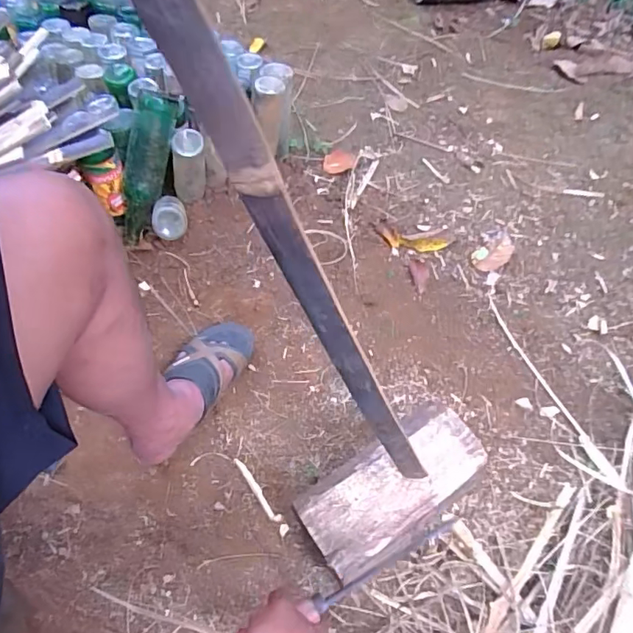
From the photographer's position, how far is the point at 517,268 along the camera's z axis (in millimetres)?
1073

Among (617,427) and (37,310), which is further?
(617,427)

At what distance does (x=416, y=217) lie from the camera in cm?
112.6

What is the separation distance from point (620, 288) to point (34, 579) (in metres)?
1.147

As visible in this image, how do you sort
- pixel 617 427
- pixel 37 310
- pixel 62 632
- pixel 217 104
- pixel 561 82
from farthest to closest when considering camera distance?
pixel 561 82 → pixel 617 427 → pixel 62 632 → pixel 37 310 → pixel 217 104

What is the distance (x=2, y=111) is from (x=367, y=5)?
1.205 m

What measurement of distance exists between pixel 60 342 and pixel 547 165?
117.4cm

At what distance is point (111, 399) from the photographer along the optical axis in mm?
584

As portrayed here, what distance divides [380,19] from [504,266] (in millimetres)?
949

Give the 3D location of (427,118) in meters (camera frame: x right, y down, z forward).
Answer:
(0.267, -0.483, 1.346)

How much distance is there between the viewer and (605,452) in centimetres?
84.8

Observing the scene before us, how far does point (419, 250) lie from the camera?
106.6 centimetres

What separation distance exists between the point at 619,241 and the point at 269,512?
91.0cm

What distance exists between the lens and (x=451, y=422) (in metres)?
0.728

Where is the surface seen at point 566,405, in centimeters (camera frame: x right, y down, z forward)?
(42.2, 15.6, 91.3)

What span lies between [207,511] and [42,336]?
1.428ft

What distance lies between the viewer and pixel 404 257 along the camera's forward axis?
1054mm

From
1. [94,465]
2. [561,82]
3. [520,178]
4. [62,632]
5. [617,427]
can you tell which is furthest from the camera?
[561,82]

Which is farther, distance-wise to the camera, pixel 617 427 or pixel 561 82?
pixel 561 82

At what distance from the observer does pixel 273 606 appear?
19.52 inches

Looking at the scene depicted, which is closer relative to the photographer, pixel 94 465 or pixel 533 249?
pixel 94 465

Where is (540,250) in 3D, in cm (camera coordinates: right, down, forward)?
(45.1, -12.9, 111.1)

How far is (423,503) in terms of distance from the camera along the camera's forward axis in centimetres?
67.8
